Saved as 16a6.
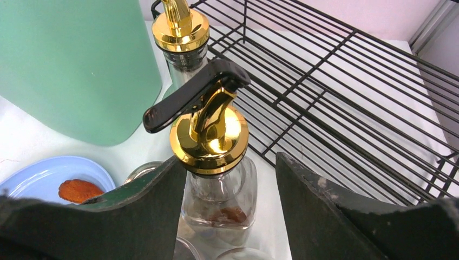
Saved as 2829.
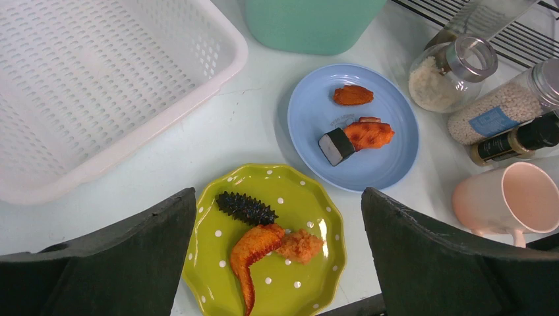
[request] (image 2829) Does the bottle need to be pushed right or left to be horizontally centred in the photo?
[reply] Left
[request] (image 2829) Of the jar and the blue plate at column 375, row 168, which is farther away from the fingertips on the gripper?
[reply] The jar
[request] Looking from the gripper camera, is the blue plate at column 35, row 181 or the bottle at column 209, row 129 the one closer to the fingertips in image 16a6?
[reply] The bottle
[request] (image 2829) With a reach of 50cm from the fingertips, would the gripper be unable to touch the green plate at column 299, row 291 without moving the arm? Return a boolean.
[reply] False
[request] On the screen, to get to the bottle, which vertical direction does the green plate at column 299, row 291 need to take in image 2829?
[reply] Up
